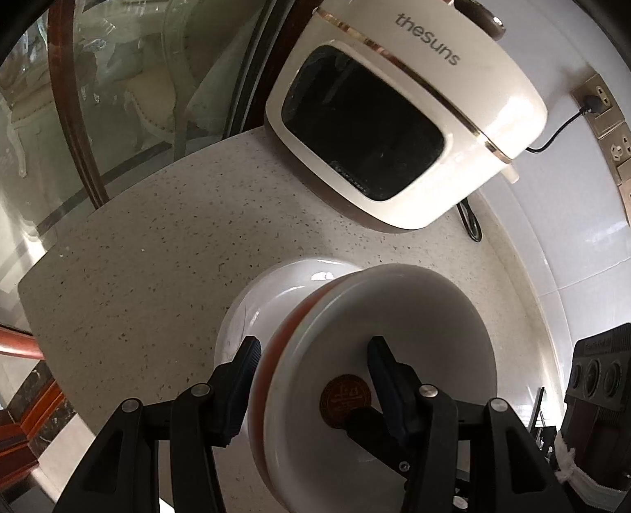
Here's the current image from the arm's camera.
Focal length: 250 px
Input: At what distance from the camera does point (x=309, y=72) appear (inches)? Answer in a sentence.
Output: In this image, the depth of point (x=309, y=72) is roughly 5.9 inches.
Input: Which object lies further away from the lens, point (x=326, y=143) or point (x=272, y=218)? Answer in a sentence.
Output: Of the pair point (x=326, y=143) and point (x=272, y=218), the one farther out is point (x=272, y=218).
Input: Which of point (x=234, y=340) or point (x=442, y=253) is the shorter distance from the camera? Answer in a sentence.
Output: In the comparison between point (x=234, y=340) and point (x=442, y=253), the closer to the camera is point (x=234, y=340).
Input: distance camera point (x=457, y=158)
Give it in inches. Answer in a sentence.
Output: The depth of point (x=457, y=158) is 5.6 inches.
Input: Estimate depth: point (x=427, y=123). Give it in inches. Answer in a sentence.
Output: Point (x=427, y=123) has a depth from the camera of 5.1 inches.
